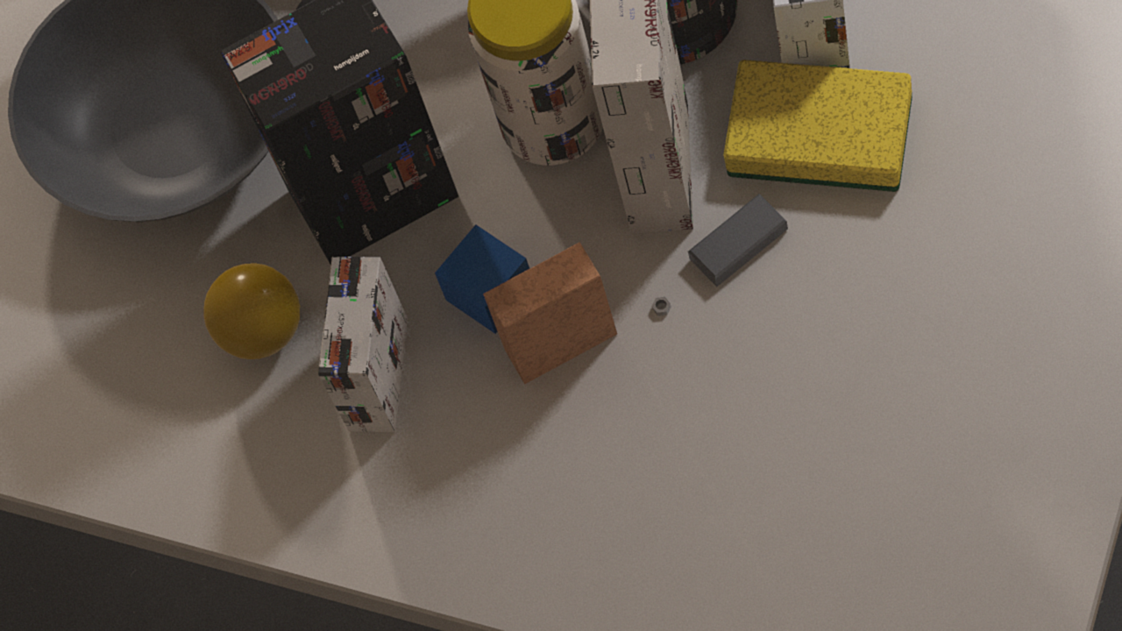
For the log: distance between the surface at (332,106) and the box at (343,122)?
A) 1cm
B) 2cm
B
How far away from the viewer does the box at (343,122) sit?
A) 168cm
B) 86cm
A
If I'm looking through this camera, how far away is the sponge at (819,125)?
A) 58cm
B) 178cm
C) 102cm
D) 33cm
B
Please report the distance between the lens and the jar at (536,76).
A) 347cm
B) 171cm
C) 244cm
B
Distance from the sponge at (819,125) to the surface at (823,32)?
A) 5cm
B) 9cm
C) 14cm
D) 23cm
A
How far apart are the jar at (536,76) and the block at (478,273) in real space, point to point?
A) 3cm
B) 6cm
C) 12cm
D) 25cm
C
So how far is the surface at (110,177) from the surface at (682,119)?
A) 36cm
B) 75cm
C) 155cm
A
